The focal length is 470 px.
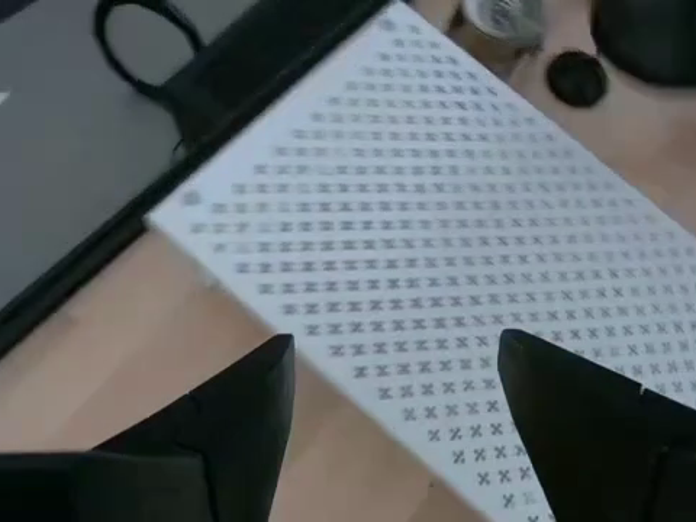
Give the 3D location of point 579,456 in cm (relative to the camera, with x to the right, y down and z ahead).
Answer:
(3.8, 3.2, 7.5)

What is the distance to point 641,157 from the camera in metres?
0.479

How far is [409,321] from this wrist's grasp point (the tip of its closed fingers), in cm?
14.2

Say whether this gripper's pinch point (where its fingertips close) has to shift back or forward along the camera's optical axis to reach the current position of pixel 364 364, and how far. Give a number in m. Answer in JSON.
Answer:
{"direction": "forward", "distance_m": 0.129}

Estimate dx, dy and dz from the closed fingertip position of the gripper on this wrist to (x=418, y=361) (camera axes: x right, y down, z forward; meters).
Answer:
(0.026, 0.032, 0.134)

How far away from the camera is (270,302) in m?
0.241

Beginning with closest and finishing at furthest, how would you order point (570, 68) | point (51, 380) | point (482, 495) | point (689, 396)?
point (482, 495), point (689, 396), point (51, 380), point (570, 68)

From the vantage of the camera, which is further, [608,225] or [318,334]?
[608,225]

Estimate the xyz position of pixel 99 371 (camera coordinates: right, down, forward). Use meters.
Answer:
(-0.183, 0.082, 0.343)

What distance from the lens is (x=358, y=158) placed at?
0.273 meters

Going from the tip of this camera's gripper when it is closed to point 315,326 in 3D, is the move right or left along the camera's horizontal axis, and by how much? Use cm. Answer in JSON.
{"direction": "left", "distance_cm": 2.7}

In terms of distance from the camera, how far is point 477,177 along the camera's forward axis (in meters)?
0.282

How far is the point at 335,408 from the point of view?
1.186 ft

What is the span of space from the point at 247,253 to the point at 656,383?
23.8 cm

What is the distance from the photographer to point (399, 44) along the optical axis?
302 millimetres

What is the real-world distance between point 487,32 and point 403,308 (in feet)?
0.859

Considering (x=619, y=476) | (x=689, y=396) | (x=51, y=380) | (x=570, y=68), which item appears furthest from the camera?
(x=570, y=68)

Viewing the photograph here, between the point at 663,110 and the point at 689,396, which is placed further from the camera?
the point at 663,110

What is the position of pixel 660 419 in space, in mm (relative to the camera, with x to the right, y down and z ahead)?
(43, 22, 63)

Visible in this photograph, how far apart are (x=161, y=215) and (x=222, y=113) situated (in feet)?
0.648

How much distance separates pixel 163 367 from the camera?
0.351 meters

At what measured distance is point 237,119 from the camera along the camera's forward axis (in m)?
0.412

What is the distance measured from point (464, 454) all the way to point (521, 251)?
117 mm

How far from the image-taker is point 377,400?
23.4 centimetres

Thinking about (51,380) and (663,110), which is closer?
(51,380)

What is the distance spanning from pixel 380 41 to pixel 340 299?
171mm

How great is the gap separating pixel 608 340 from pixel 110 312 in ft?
1.120
